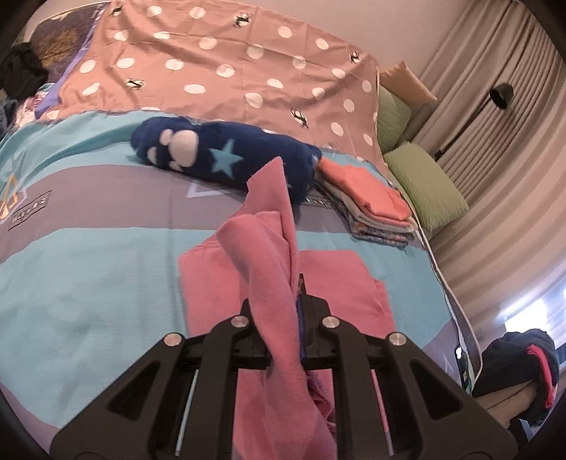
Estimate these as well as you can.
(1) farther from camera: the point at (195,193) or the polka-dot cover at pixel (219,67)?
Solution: the polka-dot cover at pixel (219,67)
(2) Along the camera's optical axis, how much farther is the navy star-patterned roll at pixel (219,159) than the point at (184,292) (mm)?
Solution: 105 millimetres
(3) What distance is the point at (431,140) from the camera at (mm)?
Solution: 1069 millimetres
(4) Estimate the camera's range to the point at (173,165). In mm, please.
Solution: 327 millimetres
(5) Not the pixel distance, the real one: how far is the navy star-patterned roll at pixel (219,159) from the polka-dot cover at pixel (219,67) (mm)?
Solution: 576 millimetres
